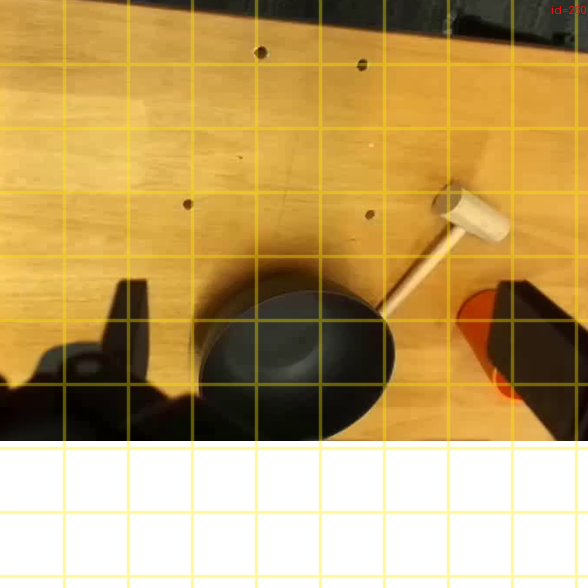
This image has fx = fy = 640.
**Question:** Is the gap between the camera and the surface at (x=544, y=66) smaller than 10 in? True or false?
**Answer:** false

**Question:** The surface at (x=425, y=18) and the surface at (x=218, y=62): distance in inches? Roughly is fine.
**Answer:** 44 in

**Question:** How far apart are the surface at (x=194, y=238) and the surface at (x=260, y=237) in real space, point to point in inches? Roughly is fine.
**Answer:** 2 in

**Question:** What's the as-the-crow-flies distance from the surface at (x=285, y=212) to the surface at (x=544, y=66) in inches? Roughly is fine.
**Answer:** 9 in

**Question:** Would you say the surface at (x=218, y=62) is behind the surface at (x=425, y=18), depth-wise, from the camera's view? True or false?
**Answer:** false

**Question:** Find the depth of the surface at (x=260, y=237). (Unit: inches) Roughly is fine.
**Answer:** 22 in

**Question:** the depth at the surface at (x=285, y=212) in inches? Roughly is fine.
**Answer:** 21 in

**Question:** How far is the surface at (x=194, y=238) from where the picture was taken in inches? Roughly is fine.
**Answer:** 21 in

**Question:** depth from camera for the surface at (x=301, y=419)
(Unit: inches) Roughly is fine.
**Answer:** 24 in

